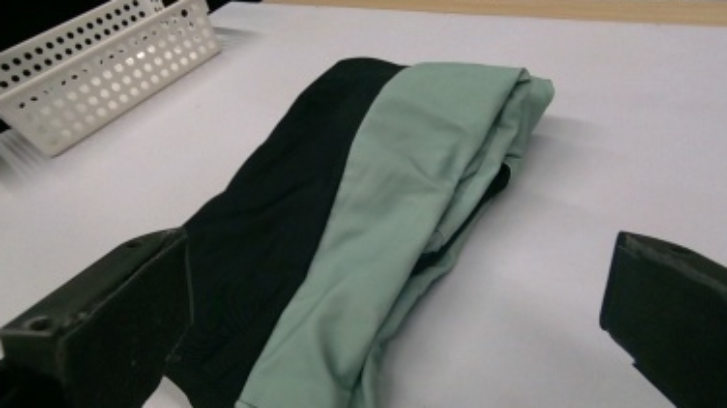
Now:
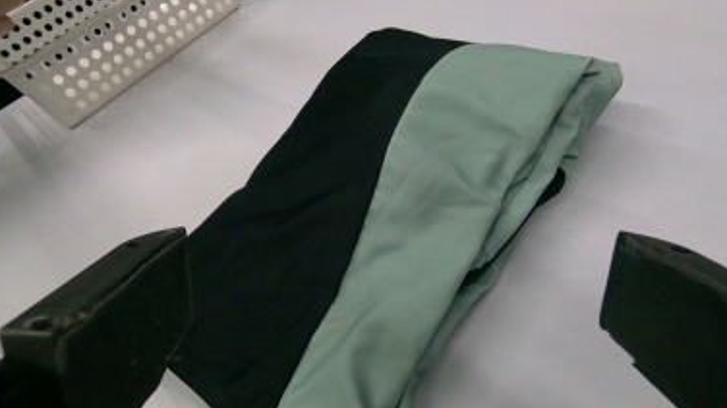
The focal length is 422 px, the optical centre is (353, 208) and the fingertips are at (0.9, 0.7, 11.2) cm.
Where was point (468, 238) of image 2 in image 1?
[424, 221]
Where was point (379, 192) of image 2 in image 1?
[345, 183]
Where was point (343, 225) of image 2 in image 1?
[311, 214]
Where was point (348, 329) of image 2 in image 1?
[315, 303]
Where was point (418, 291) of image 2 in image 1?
[379, 265]
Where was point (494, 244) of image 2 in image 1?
[448, 228]
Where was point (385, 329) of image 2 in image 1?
[349, 299]
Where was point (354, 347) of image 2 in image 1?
[320, 316]
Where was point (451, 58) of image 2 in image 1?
[406, 73]
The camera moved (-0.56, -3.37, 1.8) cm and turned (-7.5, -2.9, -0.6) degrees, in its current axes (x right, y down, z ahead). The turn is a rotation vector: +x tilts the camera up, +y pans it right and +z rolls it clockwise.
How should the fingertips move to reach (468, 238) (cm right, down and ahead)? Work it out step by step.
In image 1: (424, 221)
Lens distortion: small
Without the rotation = (424, 221) rotated by (7.5, 2.9, 0.6) degrees = (447, 166)
Disparity in y = 166 - 238 = -72 px
Pixels from centre = 166 - 208 = -42 px
Depth = (focal length · move down - pixels from centre · move ahead) / disparity = (422 · (-3.37) - (-42) · 1.8) / (-72) = (-1422.14 - (-75.6)) / (-72) = -1346.54 / (-72) = 18.7 cm
Right of the camera = (x - centre x) · depth / focal length = (468 - 353) · 18.7 / 422 = 5.1 cm
Down from the camera = (y - centre y) · depth / focal length = (238 - 208) · 18.7 / 422 = 1.3 cm
From the fingertips = (right, down, depth) - fingertips = (5.1, 1.3, 18.7) - (0.9, 0.7, 11.2) = (4.2, 0.6, 7.5) cm
Is that point where the fingertips would close? no
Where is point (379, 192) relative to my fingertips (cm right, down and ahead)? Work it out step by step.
In image 1: (345, 183)
Lens distortion: small
Without the rotation = (345, 183) rotated by (7.5, 2.9, 0.6) degrees = (367, 127)
Disparity in y = 127 - 192 = -65 px
Pixels from centre = 127 - 208 = -81 px
Depth = (focal length · move down - pixels from centre · move ahead) / disparity = (422 · (-3.37) - (-81) · 1.8) / (-65) = (-1422.14 - (-145.8)) / (-65) = -1276.34 / (-65) = 19.6 cm
Right of the camera = (x - centre x) · depth / focal length = (379 - 353) · 19.6 / 422 = 1.2 cm
Down from the camera = (y - centre y) · depth / focal length = (192 - 208) · 19.6 / 422 = -0.7 cm
From the fingertips = (right, down, depth) - fingertips = (1.2, -0.7, 19.6) - (0.9, 0.7, 11.2) = (0.3, -1.4, 8.4) cm
Is that point where the fingertips would close? no
